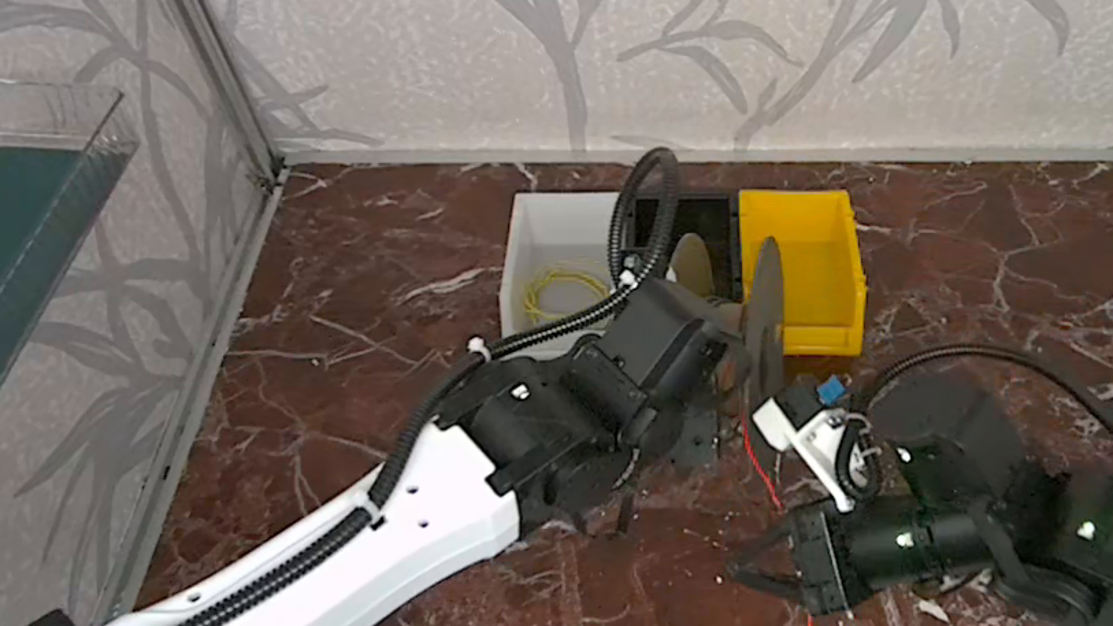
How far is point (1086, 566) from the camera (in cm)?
53.1
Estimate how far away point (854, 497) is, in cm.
64.3
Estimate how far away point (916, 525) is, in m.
0.625
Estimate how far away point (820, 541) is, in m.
0.619
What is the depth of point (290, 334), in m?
1.078
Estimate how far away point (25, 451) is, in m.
0.853
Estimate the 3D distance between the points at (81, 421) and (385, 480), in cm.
61.5
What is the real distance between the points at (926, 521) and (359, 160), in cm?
88.9
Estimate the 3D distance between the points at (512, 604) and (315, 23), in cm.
66.8
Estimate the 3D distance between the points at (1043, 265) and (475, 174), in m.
0.677
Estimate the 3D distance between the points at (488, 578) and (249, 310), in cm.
42.7
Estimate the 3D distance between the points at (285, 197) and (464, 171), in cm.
21.4
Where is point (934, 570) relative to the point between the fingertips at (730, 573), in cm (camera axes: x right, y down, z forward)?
12.2, -2.8, -8.2
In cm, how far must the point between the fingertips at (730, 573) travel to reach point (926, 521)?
15.2
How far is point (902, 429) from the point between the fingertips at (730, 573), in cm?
19.9
